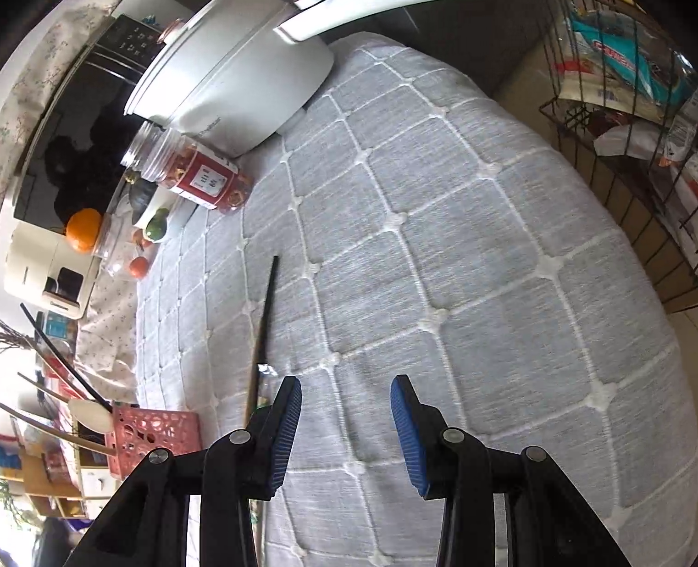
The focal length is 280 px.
Operator: Please report how much more distance separates the camera from the basket at (155,431) than from the surface at (429,320). A rough figure will do. Spell it out.
Robot: five centimetres
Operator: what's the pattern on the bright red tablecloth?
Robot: the cloth is grey, with a white grid pattern
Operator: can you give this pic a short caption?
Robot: gripper over a cloth-covered kitchen table
Operator: What's the depth to the surface at (254,279)? A rough figure will do. Spell it out.
Robot: twenty-four centimetres
Operator: Compare the depth of the surface at (141,395) and the black chopstick at (268,310); which is closer to the camera?
Robot: the black chopstick at (268,310)
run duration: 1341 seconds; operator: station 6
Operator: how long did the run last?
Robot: the run lasted 1341 seconds.
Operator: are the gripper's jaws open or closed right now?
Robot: the jaws are open with nothing held between them.
